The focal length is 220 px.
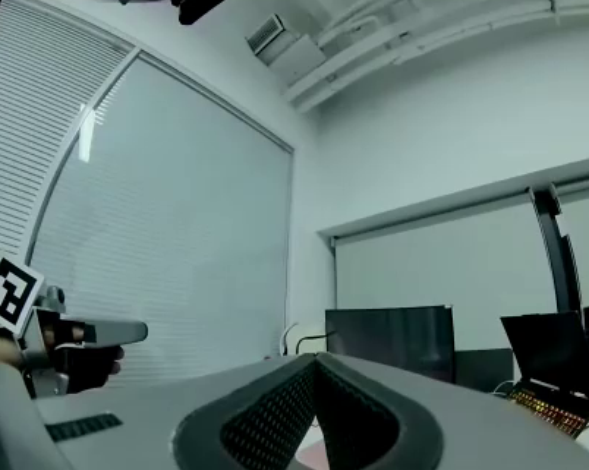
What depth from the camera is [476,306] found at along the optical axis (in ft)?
2.845

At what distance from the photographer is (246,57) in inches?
57.87

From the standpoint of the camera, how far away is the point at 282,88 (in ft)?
5.542

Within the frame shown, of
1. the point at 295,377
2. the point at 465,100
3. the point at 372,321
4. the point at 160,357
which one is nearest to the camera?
the point at 295,377

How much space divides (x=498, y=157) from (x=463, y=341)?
3.209 feet

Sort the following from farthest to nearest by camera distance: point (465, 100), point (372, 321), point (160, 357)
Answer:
point (465, 100), point (372, 321), point (160, 357)

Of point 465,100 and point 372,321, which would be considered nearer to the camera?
point 372,321

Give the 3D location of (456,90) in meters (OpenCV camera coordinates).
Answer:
(1.028, -0.973, 1.089)

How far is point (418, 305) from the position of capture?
1.089 m

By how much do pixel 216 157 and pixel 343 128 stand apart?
111.6 centimetres

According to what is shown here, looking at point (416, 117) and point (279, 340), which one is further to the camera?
point (416, 117)

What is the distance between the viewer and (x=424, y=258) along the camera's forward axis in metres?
1.138

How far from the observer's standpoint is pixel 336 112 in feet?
6.092

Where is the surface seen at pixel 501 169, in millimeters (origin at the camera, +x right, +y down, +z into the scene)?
(1024, -349, 819)

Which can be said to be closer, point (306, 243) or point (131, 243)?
point (131, 243)

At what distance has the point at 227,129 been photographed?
123.7cm

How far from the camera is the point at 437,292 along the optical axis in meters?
1.034

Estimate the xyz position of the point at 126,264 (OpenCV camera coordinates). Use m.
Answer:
(-0.633, 0.102, 0.735)

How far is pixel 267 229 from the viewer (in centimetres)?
128.7

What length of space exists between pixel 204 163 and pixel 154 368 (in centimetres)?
94.8

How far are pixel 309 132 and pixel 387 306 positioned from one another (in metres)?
1.521

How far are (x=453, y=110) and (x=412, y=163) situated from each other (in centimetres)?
45.2

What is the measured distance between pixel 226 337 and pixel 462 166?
147.7 cm
